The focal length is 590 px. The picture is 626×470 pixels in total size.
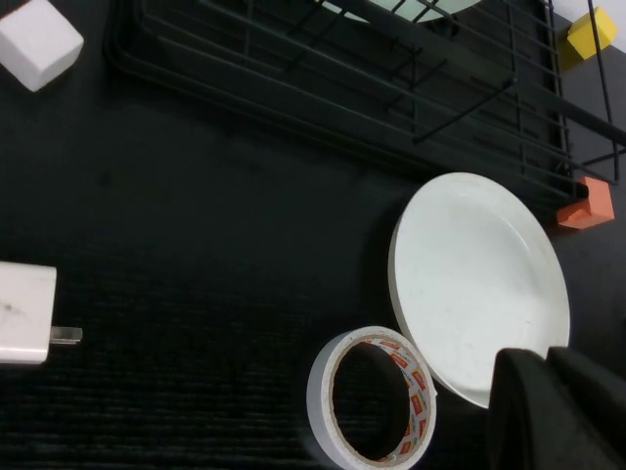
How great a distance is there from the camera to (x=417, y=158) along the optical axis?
49.5cm

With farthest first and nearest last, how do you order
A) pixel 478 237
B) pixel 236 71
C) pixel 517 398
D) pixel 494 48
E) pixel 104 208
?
pixel 494 48, pixel 478 237, pixel 236 71, pixel 104 208, pixel 517 398

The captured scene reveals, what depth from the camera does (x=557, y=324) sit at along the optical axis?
508 mm

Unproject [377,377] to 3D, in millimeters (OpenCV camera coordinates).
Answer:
(47, 93, 408)

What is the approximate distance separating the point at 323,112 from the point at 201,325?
190 millimetres

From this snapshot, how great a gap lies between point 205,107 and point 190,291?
134mm

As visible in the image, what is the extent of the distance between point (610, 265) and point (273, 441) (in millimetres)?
418

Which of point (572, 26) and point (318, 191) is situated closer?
point (318, 191)

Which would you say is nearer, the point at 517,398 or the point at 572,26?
the point at 517,398

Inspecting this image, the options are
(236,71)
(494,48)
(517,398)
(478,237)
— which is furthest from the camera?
(494,48)

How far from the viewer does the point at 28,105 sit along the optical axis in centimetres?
34.8

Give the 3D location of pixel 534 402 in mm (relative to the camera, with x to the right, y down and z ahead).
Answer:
(34, 24, 89)

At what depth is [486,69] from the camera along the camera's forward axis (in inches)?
15.49

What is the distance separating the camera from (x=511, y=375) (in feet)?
0.333

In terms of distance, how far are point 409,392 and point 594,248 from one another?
30.6cm

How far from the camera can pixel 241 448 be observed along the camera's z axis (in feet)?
1.138

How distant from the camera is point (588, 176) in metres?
0.632

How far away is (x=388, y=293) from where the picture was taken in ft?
1.449

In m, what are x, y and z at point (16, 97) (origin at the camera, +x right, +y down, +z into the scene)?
(-0.170, -0.085, 0.345)

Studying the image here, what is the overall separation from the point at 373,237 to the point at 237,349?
5.73 inches

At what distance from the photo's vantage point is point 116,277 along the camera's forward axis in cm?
34.2

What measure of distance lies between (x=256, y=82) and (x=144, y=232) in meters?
0.138
